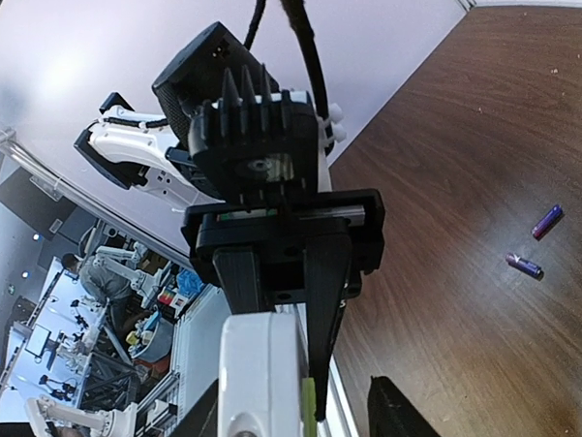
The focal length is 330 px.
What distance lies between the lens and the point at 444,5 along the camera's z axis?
0.641 meters

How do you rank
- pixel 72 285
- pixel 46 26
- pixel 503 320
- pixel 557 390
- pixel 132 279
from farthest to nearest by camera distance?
pixel 72 285, pixel 132 279, pixel 46 26, pixel 503 320, pixel 557 390

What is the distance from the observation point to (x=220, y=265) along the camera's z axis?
0.143 metres

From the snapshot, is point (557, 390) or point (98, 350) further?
point (98, 350)

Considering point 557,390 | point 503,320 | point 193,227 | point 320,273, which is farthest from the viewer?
point 503,320

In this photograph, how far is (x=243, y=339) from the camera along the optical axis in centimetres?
7.9

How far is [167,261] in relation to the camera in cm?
147.4

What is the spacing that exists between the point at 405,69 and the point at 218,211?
71.8 cm

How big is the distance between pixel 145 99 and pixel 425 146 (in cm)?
59.0

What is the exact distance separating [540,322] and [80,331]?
3837mm

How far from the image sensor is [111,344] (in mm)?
3102

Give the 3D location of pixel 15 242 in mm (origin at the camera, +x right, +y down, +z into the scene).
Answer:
(-4154, 363, 3744)

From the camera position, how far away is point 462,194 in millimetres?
398

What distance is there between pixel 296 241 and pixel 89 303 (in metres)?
3.961

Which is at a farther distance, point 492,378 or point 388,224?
point 388,224

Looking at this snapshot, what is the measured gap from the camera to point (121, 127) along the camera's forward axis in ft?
1.089

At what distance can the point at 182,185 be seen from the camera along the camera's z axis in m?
0.483

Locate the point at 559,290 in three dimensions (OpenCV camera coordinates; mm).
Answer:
(254, 68, 233)

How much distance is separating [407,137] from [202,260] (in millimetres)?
515

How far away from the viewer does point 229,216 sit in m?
0.155

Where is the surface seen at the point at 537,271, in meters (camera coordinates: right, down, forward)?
(0.243, 0.053, 0.257)

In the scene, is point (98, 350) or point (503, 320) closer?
point (503, 320)

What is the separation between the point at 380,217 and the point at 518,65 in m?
0.482
